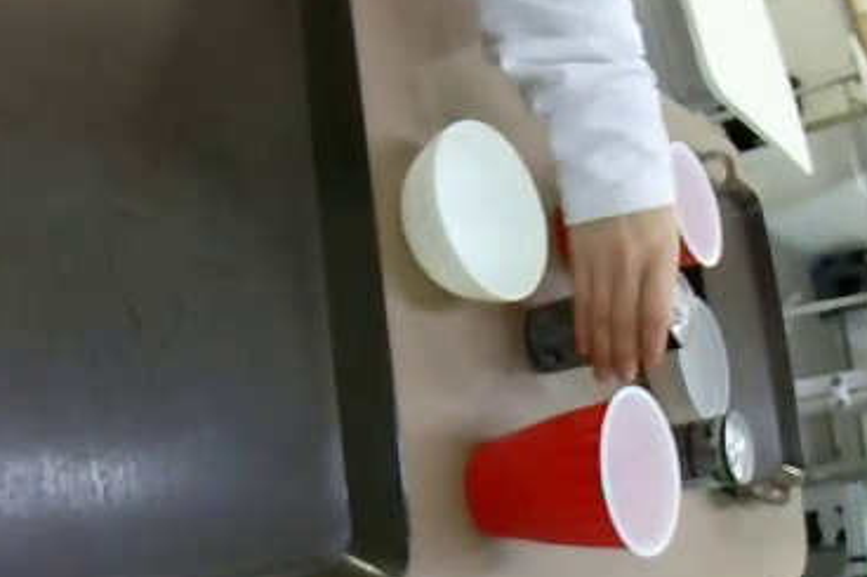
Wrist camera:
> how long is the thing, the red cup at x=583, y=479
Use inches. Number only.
5.1
